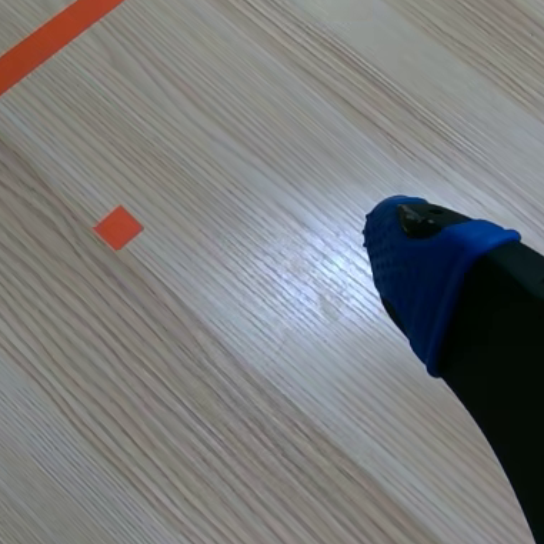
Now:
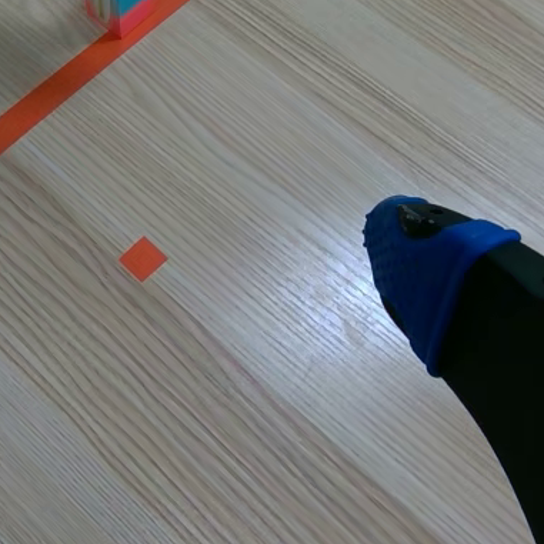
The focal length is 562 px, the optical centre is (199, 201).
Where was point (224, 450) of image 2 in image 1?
[197, 421]
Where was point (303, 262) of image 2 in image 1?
[280, 235]
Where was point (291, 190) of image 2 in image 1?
[271, 163]
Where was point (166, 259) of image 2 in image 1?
[142, 228]
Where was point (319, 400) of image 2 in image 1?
[292, 373]
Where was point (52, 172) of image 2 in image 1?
[26, 137]
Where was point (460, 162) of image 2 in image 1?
[439, 139]
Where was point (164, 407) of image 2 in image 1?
[137, 378]
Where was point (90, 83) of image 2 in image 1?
[68, 46]
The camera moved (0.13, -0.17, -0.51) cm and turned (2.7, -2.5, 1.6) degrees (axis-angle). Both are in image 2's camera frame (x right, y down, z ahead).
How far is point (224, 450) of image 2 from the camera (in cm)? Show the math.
Same point in image 1: (197, 421)
Lens distortion: small
With the camera's turn undone = (197, 421) rotated by (-2.7, 2.5, -1.6) degrees = (228, 452)
Shift in x = 228 - 224 = 4 px, too small to triangulate
Estimated depth: about 27.7 cm
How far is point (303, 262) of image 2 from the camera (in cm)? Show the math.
Same point in image 1: (280, 235)
Lens distortion: small
With the camera's turn undone = (280, 235) rotated by (-2.7, 2.5, -1.6) degrees = (307, 259)
Shift in x = 307 - 303 = 4 px, too small to triangulate
Estimated depth: about 31.9 cm
